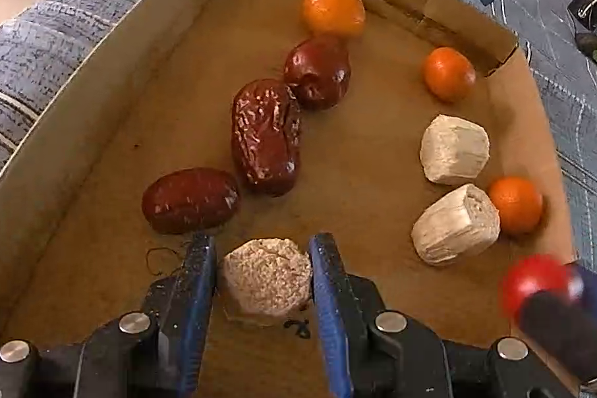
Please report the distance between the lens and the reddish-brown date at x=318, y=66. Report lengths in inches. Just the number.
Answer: 6.5
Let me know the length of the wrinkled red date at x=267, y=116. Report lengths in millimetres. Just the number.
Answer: 42
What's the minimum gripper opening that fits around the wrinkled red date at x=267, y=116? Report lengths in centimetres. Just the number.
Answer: 2.4
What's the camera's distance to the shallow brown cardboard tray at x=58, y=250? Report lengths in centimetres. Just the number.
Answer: 11.7
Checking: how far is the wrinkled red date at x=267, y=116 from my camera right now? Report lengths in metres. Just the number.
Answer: 0.142
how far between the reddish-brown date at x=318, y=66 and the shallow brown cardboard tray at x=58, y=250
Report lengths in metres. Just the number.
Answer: 0.122
